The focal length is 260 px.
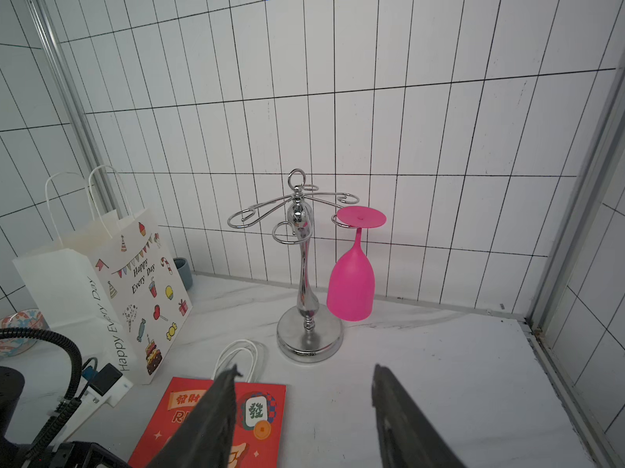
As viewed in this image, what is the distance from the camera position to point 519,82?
1.470 ft

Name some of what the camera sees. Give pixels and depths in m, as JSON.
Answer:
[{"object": "bag", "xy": [270, 446], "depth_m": 0.391}]

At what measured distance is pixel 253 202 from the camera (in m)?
0.685

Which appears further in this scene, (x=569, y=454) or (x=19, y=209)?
(x=19, y=209)

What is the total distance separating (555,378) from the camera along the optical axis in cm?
48.5

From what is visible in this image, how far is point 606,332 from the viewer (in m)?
0.421

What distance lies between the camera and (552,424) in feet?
1.375

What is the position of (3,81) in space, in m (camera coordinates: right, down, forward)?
(-0.695, -0.321, 0.560)

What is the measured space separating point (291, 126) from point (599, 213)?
0.571m

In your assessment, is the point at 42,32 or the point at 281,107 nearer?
the point at 281,107

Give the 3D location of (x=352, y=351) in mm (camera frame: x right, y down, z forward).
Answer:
(80, 225, 543)

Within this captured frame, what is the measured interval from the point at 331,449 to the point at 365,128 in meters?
0.531

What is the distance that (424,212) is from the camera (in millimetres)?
574

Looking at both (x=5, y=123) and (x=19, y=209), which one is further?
(x=19, y=209)

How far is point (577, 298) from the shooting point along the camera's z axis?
483 millimetres

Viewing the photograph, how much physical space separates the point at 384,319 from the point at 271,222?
35.8 cm

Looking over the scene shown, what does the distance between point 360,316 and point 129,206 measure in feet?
2.569

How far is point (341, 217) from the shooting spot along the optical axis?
40.8 cm
